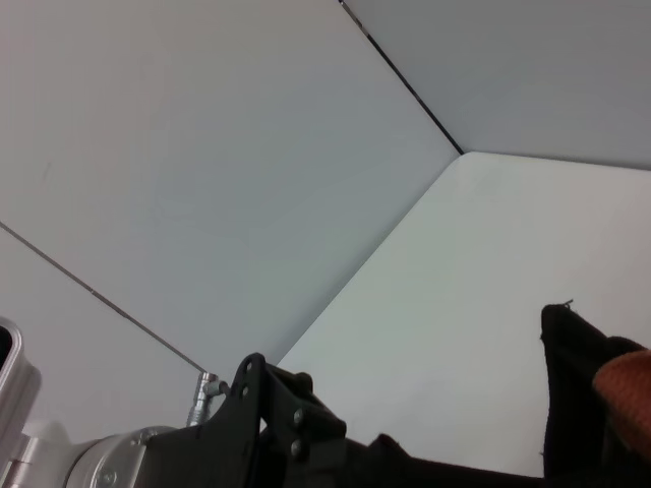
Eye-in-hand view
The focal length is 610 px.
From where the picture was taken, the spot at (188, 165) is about 64.2 centimeters away.
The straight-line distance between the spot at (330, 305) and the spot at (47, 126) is 35.4 centimeters.
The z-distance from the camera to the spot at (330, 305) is 73.2 centimeters.
